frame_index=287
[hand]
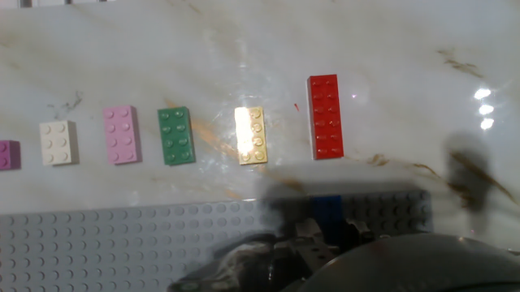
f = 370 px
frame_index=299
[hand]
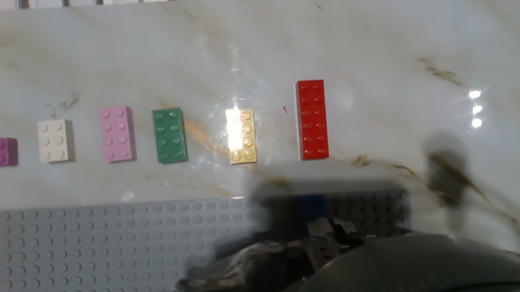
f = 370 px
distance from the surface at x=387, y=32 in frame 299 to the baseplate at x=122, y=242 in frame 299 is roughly 0.211 m
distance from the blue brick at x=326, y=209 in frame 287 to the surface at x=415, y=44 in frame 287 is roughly 0.114 m
